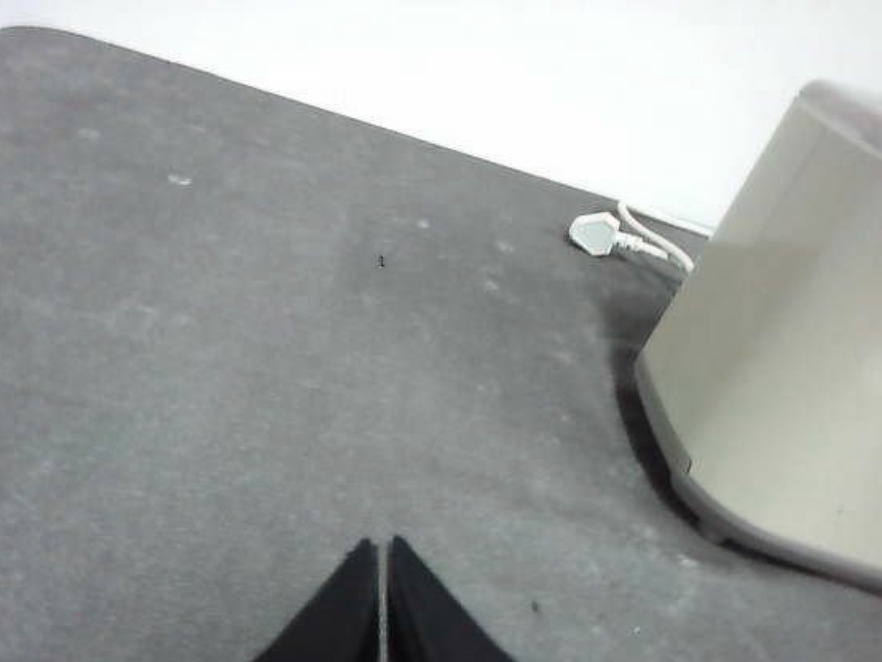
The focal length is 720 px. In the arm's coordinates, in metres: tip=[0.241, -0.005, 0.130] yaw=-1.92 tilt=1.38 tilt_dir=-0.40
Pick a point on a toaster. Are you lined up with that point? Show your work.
Toaster: pixel (795, 353)
Going straight down, the gripper lands: below the image
Error right in the image: about 0.173 m
Error up in the image: about 0.167 m
Image right, in the arm's axes = (cos(yaw), sin(yaw)) = (cos(-1.92), sin(-1.92)) = (-0.342, -0.940)
Image up, in the arm's axes = (-sin(yaw), cos(yaw)) = (0.940, -0.342)
Move = error right * image right + error up * image up = 0.173 * (-0.342, -0.940) + 0.167 * (0.940, -0.342) = (0.098, -0.220) m
Target = tip + move = (0.241, -0.005) + (0.098, -0.220) = (0.339, -0.225) m
Distance to move = sqrt(0.098^2 + (-0.220)^2) = 0.241 m
Lined up (within 0.02 m)? 0.241 >= 0.02, so no
